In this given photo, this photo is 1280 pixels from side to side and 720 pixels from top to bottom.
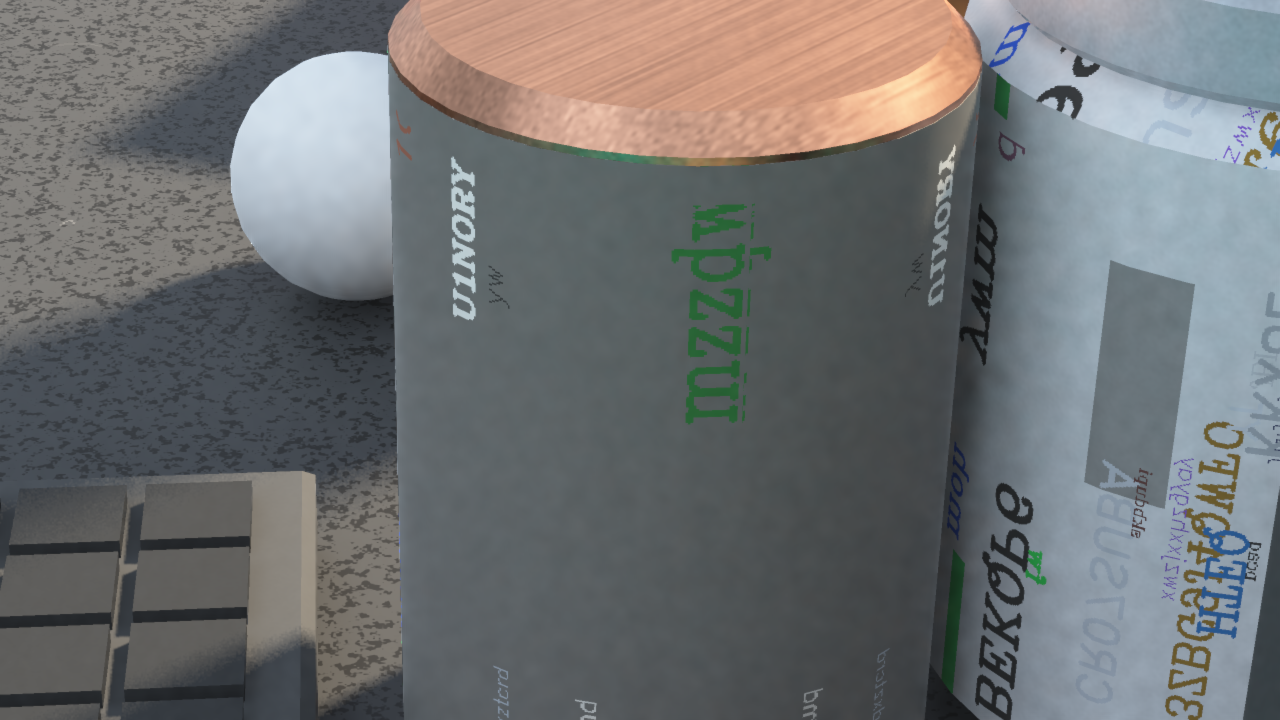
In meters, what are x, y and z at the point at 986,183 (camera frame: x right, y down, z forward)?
(0.045, -0.023, 0.348)

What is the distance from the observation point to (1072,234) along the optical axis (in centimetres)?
33.4

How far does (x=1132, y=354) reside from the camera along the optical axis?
0.334m

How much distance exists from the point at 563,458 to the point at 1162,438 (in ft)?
0.252

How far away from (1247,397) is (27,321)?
0.810ft

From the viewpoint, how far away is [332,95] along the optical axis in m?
0.475

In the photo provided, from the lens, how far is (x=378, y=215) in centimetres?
47.3

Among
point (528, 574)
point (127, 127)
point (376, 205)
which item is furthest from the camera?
point (127, 127)

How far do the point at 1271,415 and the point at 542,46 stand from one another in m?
0.101

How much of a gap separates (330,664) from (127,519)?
0.128 feet

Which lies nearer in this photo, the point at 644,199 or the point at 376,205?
the point at 644,199

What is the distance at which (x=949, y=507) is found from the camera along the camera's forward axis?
0.374 m

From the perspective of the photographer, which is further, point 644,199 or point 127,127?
point 127,127

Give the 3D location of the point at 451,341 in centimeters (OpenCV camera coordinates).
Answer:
(-2.3, -0.2, 32.5)

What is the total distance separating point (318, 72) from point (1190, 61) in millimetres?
205

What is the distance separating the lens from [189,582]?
383 mm

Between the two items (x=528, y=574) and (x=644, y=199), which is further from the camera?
(x=528, y=574)

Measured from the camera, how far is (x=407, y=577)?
35.7cm

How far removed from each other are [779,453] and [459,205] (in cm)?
4.9

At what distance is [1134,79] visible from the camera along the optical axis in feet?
1.069

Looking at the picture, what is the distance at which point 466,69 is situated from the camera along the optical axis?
312 mm

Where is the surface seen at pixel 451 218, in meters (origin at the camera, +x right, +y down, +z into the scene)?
(-0.022, -0.017, 0.317)

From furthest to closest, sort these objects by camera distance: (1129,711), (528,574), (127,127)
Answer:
(127,127)
(1129,711)
(528,574)
